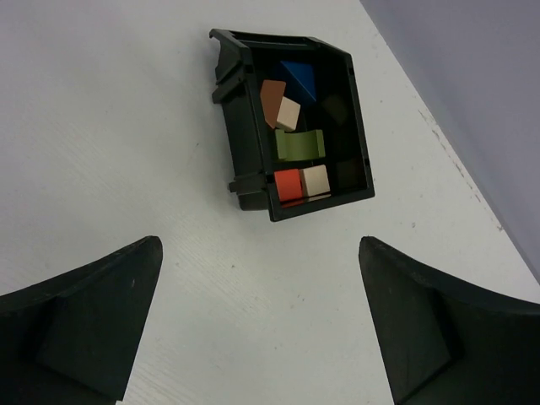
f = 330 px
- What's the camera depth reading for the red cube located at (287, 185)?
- 32.0 centimeters
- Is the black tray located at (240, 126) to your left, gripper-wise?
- Yes
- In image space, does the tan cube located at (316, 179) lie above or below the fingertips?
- Above
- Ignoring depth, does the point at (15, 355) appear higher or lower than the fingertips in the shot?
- Lower
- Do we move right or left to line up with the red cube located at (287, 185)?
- Right
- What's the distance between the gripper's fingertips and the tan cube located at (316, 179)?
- 20.3 centimeters
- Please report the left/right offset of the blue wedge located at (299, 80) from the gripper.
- Right 3.6 centimeters
